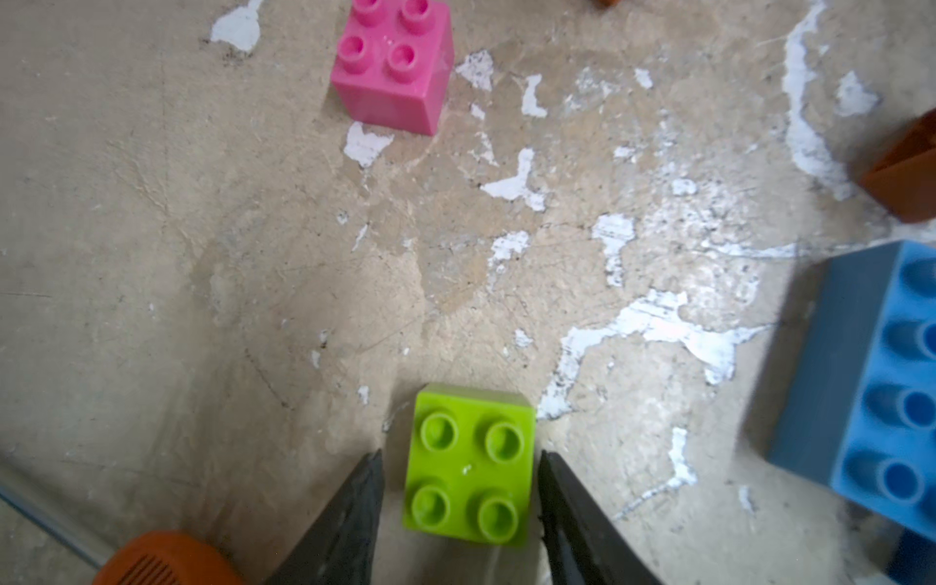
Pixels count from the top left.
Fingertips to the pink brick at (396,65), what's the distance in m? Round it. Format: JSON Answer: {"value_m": 0.11}
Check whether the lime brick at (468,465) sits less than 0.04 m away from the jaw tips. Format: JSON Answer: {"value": true}
